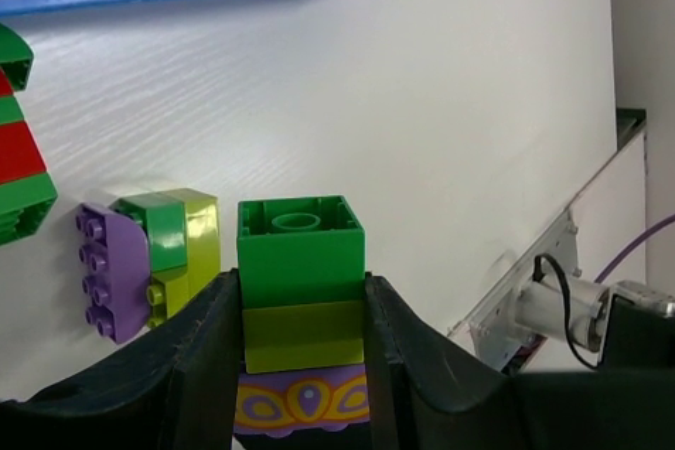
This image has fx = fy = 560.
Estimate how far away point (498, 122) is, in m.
0.49
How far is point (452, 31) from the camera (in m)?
0.43
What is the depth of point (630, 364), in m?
0.46
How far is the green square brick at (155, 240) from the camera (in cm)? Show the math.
Physical span ≈ 3.8 cm
Edges: (146, 194), (161, 269)
Span in the image = √((161 − 146)² + (269 − 194)²) = 76 px
Distance = focal length × physical span ÷ span in the image = 560 × 3.8 ÷ 76 = 28.0 cm
